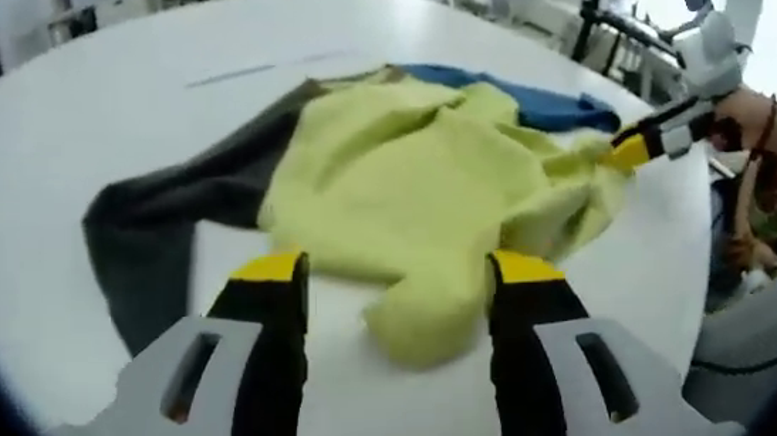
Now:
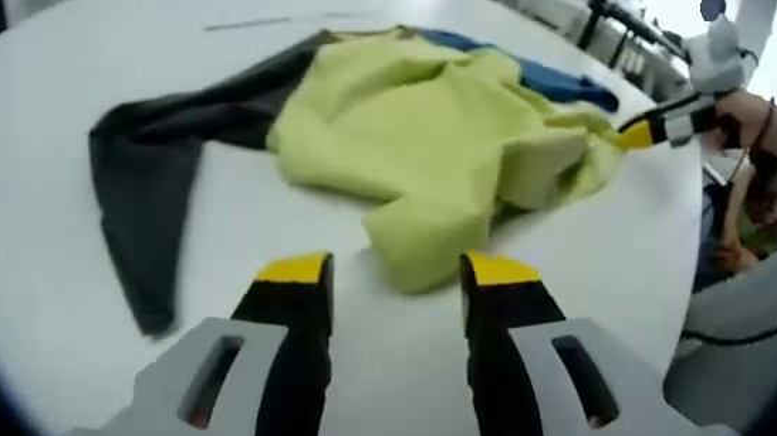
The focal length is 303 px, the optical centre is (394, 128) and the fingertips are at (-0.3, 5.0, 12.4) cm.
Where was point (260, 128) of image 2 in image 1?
[250, 206]
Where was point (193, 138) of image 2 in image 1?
[185, 220]
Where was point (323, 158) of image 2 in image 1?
[317, 236]
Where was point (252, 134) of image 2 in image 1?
[242, 212]
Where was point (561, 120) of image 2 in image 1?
[563, 161]
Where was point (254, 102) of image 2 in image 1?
[242, 176]
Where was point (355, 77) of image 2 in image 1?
[343, 137]
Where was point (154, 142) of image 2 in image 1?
[147, 226]
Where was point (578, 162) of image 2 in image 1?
[583, 207]
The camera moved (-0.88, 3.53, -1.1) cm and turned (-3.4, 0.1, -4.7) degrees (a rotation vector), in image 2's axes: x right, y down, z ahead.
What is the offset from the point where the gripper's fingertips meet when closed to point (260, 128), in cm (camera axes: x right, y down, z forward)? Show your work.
Same point in image 1: (250, 206)
Lens distortion: too large to triangulate
Depth ~ 20.7 cm
Right of the camera ~ -9.8 cm
Down from the camera ~ 0.0 cm
From the fingertips = (right, down, depth) - fingertips = (-9.8, 0.0, 20.7) - (-0.3, 5.0, 12.4) = (-9.5, -5.0, 8.3) cm
If I closed now, would that point be between the fingertips? no
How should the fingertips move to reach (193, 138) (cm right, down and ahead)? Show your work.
Same point in image 1: (185, 220)
Lens distortion: too large to triangulate
Depth ~ 18.4 cm
Right of the camera ~ -14.5 cm
Down from the camera ~ 0.7 cm
From the fingertips = (right, down, depth) - fingertips = (-14.5, 0.7, 18.4) - (-0.3, 5.0, 12.4) = (-14.2, -4.3, 6.0) cm
If I closed now, would that point be between the fingertips? no
